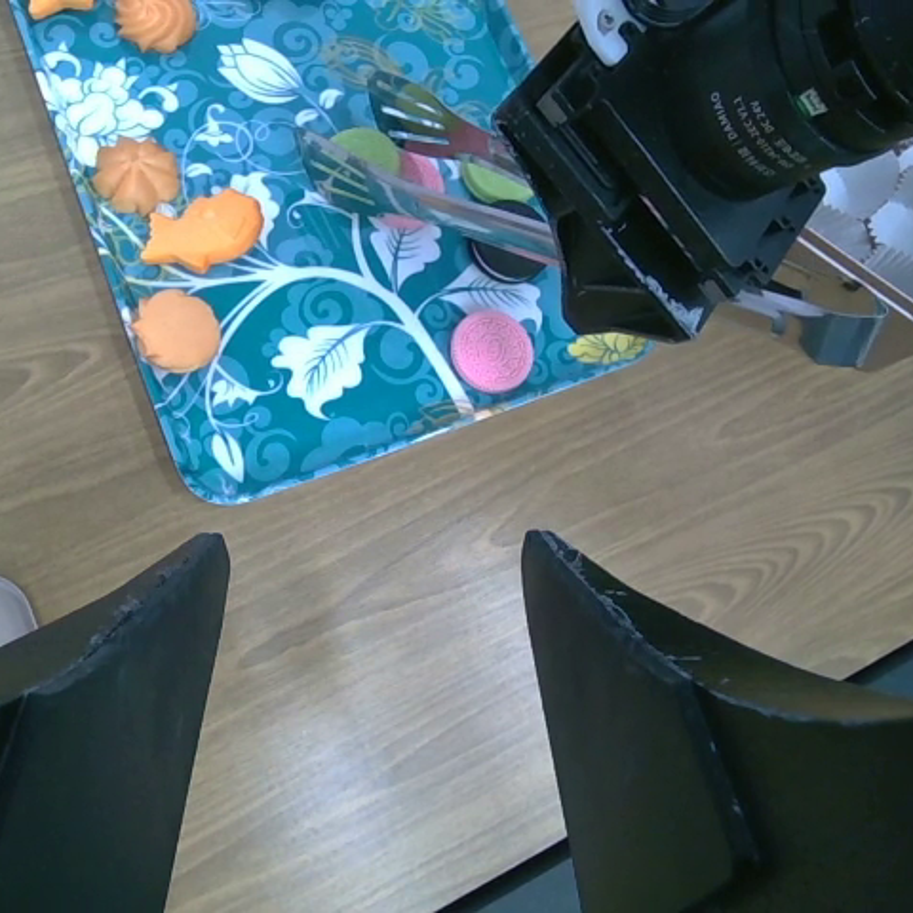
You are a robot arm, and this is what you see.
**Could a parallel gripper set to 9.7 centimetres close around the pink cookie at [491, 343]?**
yes

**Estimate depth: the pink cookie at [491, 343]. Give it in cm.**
38.5

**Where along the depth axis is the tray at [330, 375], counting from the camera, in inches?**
14.5

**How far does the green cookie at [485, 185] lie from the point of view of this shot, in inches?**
15.9

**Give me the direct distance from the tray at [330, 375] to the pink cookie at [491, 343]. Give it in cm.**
8.6

